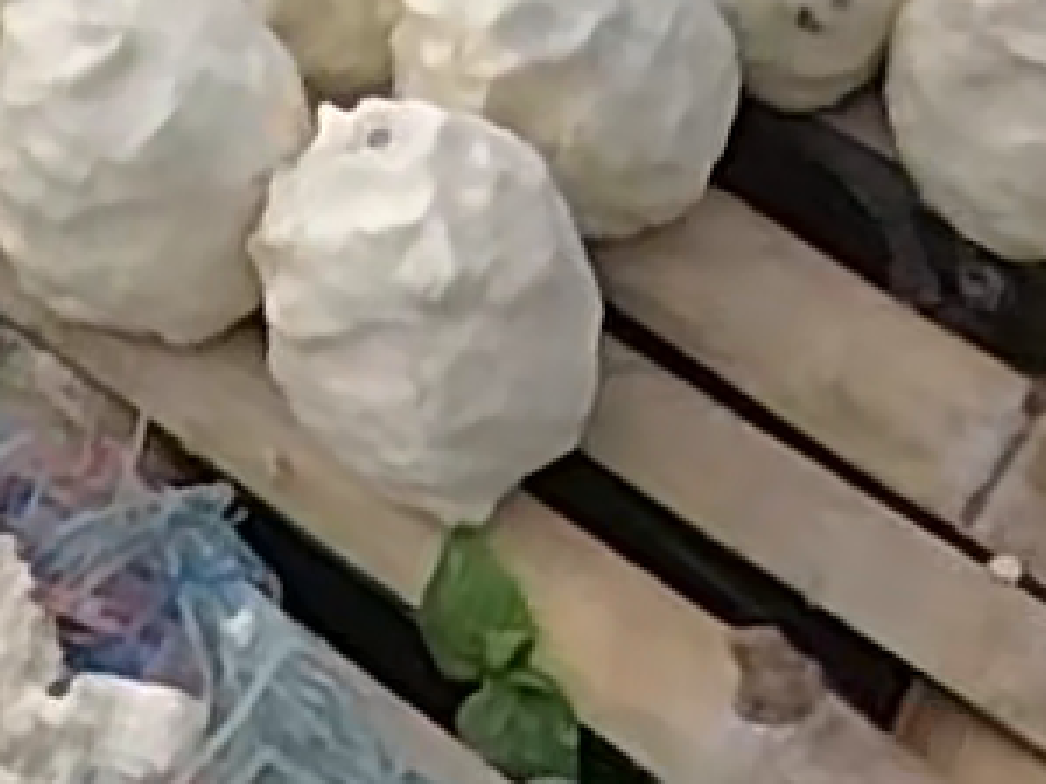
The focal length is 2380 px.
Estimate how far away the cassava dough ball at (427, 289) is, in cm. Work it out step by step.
Opposite edges: (427, 103), (427, 517)
Real size ≈ 10.8 cm
Size in pixels = 517 − 103 = 414 px
Distance = focal length × real size ÷ size in pixels = 2380 × 10.8 ÷ 414 = 62.1 cm
